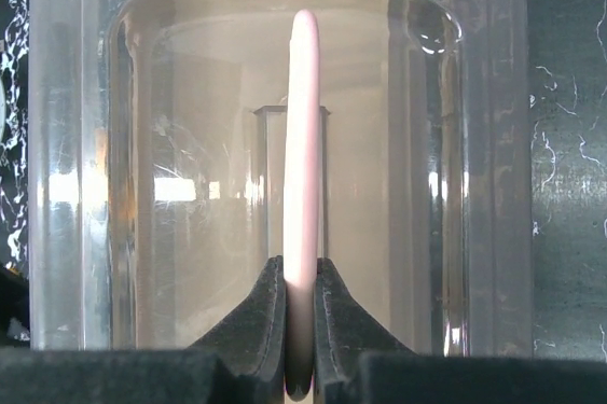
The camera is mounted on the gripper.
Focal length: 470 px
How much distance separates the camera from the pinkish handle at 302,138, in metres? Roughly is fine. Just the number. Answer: 0.10
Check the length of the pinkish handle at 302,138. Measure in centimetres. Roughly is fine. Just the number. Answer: 9
